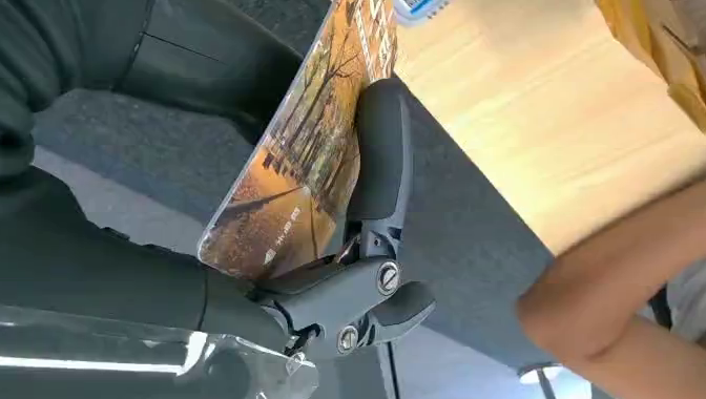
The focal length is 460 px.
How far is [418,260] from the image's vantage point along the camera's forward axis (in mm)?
2035

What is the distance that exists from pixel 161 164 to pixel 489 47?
1.267 m

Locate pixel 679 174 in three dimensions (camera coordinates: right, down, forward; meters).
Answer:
(0.316, -0.024, 0.442)

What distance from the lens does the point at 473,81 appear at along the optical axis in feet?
1.025

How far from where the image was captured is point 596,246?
1.630 feet

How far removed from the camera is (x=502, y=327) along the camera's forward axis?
2826 millimetres

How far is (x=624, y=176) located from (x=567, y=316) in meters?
0.162

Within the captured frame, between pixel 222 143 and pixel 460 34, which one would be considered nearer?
pixel 460 34

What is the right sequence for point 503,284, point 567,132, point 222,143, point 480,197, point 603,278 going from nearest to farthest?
point 567,132
point 603,278
point 222,143
point 480,197
point 503,284

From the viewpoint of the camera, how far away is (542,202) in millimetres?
442

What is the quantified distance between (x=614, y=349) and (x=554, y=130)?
0.287 meters

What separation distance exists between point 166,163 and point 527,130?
122.9 centimetres

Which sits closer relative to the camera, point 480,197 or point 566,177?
point 566,177

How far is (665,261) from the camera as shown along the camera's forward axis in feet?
1.500

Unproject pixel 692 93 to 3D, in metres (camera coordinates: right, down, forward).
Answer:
(0.144, -0.045, 0.191)

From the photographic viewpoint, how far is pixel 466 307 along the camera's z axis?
2517 mm

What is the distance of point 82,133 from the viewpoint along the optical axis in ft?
4.011

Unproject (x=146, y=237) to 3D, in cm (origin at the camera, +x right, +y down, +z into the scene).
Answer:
(-75.9, 14.0, 165.9)

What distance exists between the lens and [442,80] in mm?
308

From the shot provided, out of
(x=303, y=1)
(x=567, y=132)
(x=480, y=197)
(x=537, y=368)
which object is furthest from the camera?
(x=537, y=368)

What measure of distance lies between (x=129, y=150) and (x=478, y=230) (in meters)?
1.332

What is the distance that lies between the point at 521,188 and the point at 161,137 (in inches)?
44.15

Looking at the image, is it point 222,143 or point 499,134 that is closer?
point 499,134
